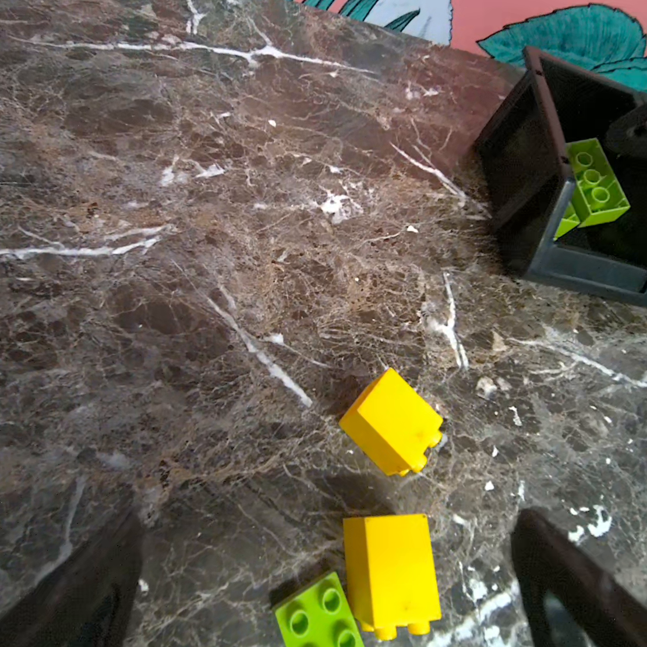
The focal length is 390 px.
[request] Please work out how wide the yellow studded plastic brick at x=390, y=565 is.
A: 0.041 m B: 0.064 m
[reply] A
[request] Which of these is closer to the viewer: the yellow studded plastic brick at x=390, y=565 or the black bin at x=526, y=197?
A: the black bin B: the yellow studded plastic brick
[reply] B
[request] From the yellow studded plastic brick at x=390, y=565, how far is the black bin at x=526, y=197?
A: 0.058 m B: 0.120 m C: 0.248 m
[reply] C
